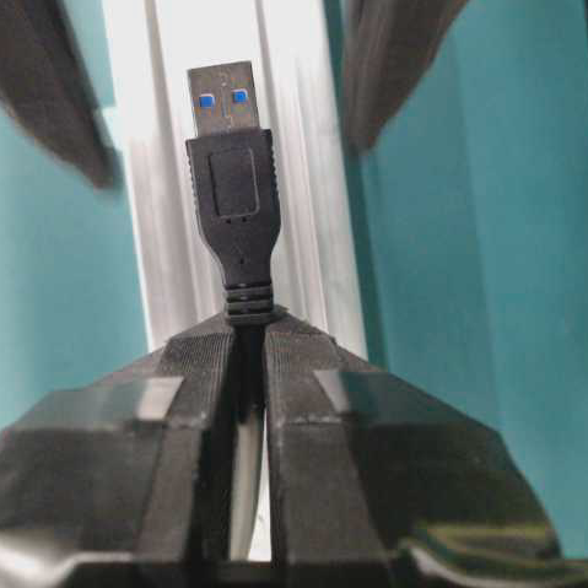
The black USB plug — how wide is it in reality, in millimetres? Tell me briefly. The width across the black USB plug works out to 14 millimeters.
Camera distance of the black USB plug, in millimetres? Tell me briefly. The estimated depth of the black USB plug from the camera is 142 millimeters.
